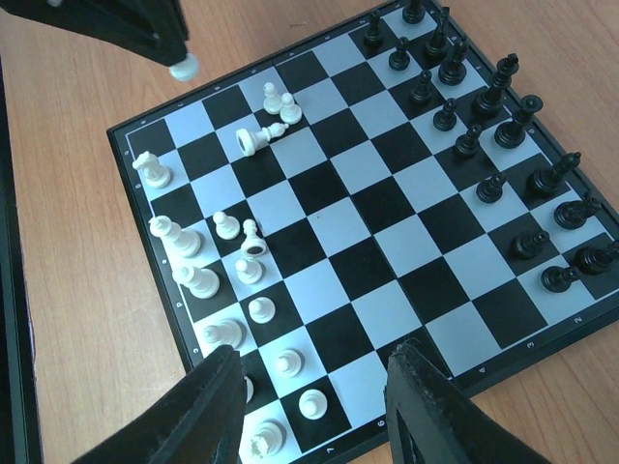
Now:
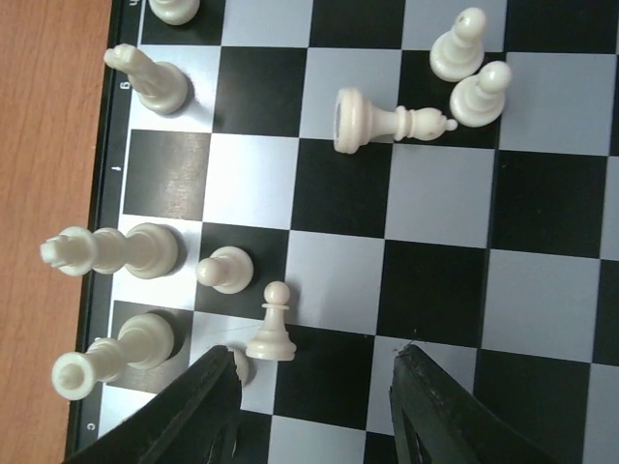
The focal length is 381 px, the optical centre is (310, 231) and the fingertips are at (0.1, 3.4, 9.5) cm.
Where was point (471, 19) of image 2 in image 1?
[268, 87]
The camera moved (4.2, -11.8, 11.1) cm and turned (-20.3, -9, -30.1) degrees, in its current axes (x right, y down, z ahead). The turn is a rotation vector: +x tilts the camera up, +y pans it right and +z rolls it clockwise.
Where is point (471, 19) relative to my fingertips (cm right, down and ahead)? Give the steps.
In image 1: (268, 87)
Lens distortion: small
Without the rotation = (268, 87) rotated by (20.3, 9, 30.1) degrees = (462, -82)
Shift in y = -82 − 19 = -101 px
Pixels from centre = -82 − 231 = -313 px
Depth = (focal length × move down − pixels from centre × move ahead) ÷ shift = (381 × (-11.8) − (-313) × 11.1) ÷ (-101) = (-4495.8 − (-3474.3)) ÷ (-101) = -1021.5 ÷ (-101) = 10.1 cm
Right of the camera ≈ 4.4 cm
Down from the camera ≈ -5.7 cm
Offset = (right, down, depth) − fingertips = (4.4, -5.7, 10.1) − (0.1, 3.4, 9.5) = (4.3, -9.1, 0.6) cm
Between the fingers? no
